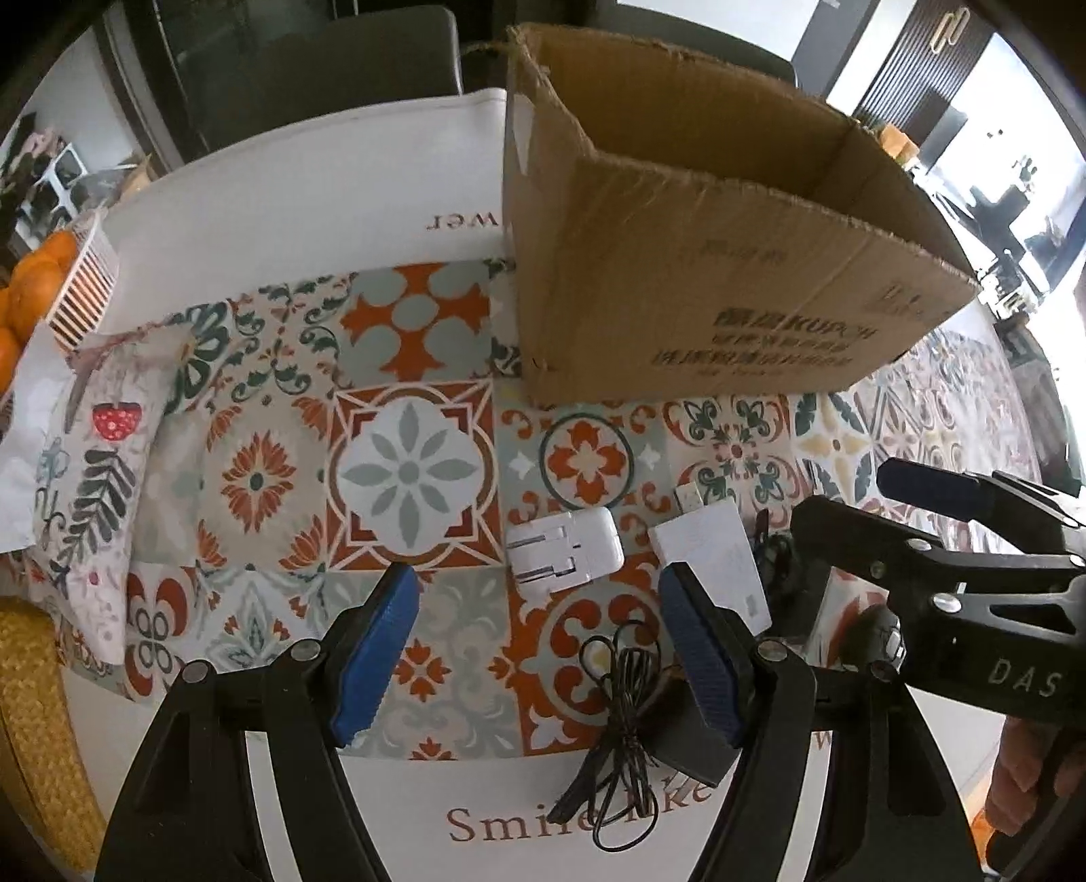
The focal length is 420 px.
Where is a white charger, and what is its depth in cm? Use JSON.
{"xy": [556, 552], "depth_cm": 15.9}
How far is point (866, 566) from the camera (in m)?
0.085
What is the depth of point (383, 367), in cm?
22.4
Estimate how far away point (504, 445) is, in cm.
21.7
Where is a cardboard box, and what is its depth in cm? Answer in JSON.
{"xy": [710, 231], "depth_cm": 9.8}
